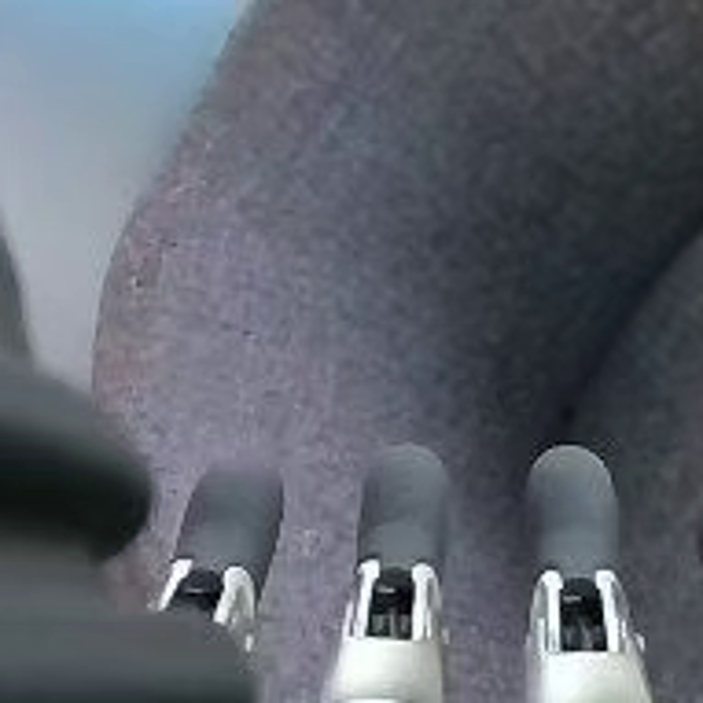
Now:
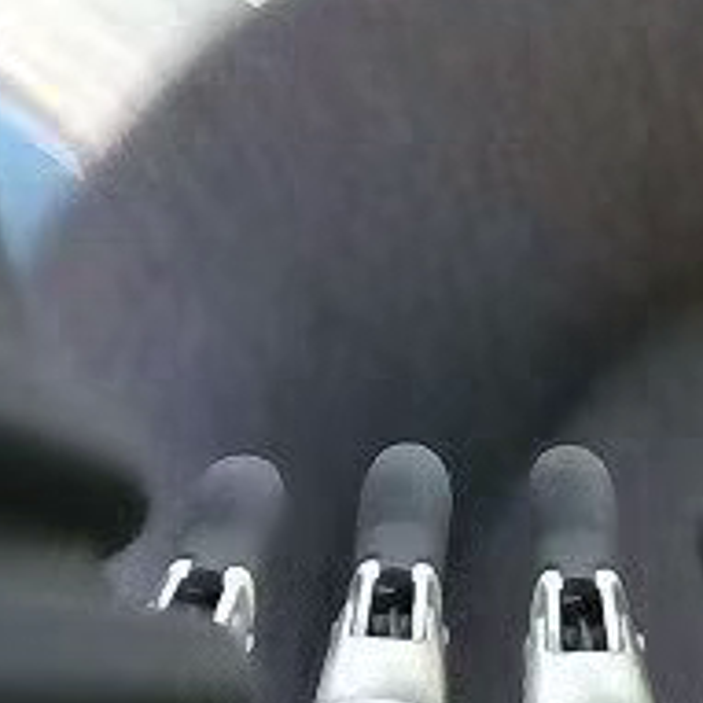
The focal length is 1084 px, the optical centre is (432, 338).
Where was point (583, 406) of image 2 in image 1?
out of view
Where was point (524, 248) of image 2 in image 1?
[672, 52]
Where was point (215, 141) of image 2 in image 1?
out of view
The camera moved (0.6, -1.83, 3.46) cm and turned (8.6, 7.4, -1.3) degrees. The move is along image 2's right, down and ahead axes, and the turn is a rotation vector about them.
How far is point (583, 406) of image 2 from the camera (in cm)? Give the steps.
Same point in image 1: out of view, so can't triangulate
Estimated depth ≈ 76.1 cm
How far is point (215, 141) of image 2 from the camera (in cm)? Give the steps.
Same point in image 1: out of view, so can't triangulate
Estimated depth ≈ 75.6 cm
